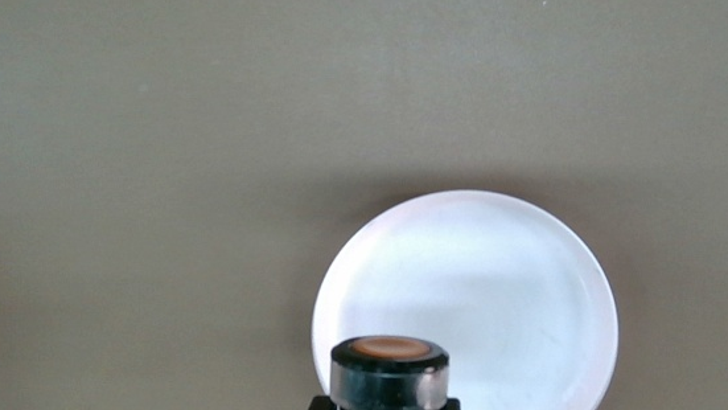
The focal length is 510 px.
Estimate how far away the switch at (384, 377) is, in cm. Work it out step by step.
Physical span ≈ 3.3 cm
Edge pixels: (330, 377), (448, 377)
Span in pixels = 448 − 330 = 118 px
Distance from the camera = focal length × physical span / span in pixels = 510 × 3.3 / 118 = 14.3 cm
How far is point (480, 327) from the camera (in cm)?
32.3
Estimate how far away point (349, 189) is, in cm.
31.1
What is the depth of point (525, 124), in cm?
29.7
